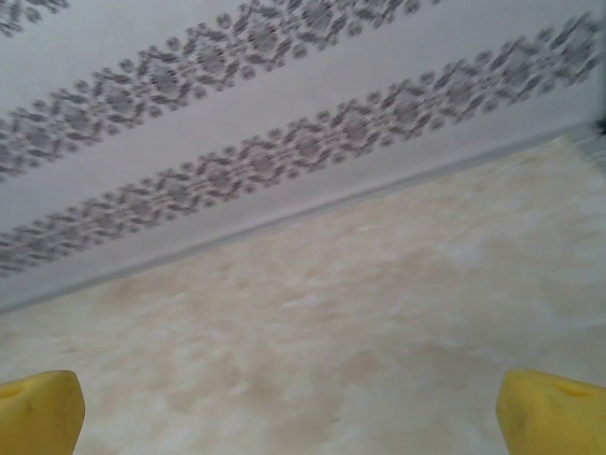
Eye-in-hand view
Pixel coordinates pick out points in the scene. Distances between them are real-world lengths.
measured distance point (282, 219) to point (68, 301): 0.33 m
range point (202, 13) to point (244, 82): 0.08 m
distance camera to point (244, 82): 0.47 m
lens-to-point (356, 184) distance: 0.54 m
